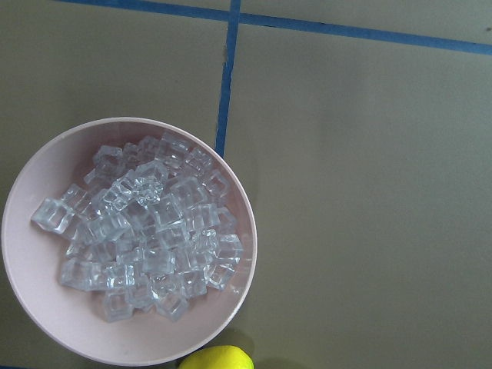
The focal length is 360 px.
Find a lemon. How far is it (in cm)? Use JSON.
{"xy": [227, 357], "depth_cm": 36.1}
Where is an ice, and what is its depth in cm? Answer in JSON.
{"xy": [54, 215], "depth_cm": 31.3}
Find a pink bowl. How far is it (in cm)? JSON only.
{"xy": [67, 313], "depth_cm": 31.4}
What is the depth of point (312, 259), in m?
0.383
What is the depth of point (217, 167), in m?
0.304
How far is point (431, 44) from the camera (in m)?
0.363
